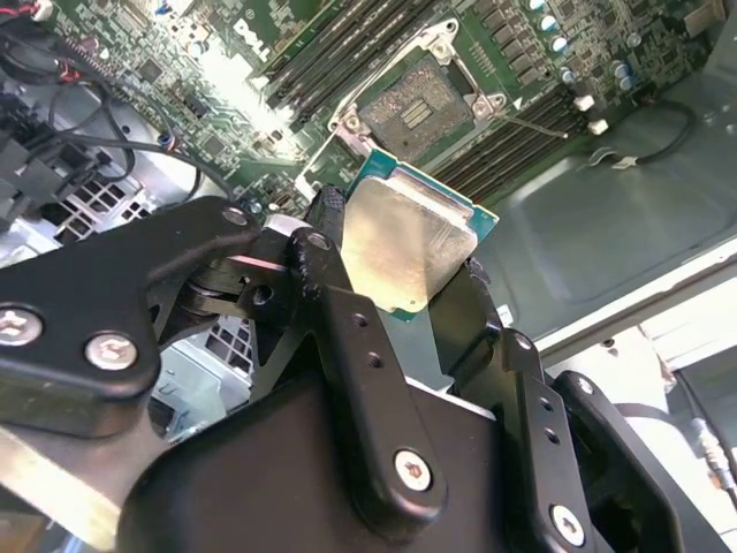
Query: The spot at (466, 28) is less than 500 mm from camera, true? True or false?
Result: True
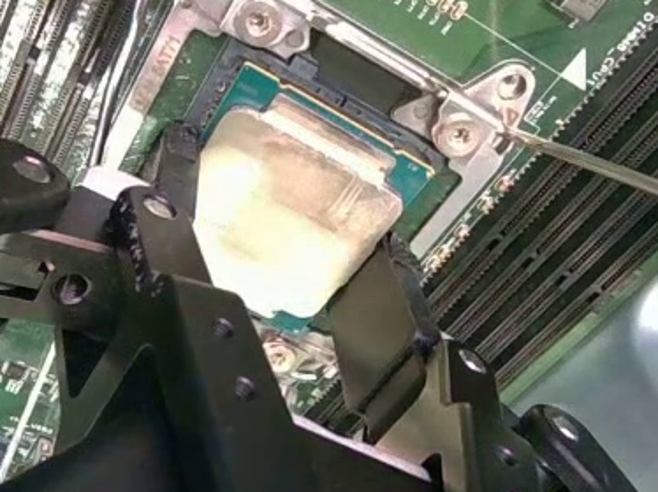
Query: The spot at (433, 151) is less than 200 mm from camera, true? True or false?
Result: True
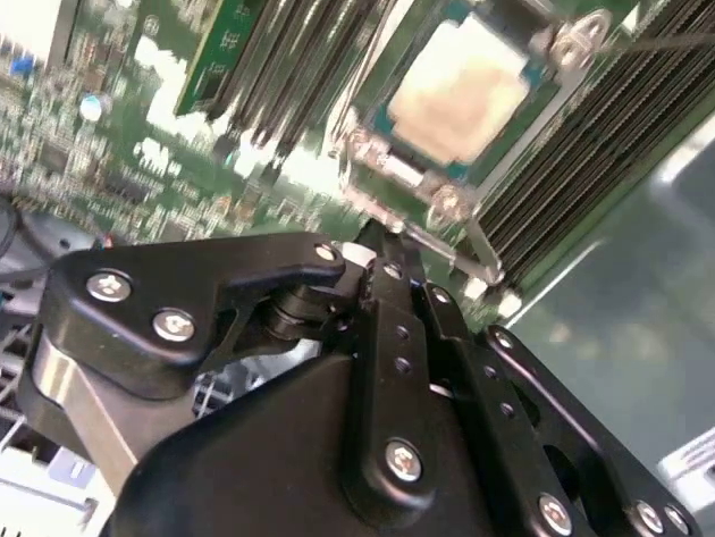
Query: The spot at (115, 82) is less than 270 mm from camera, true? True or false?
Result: True
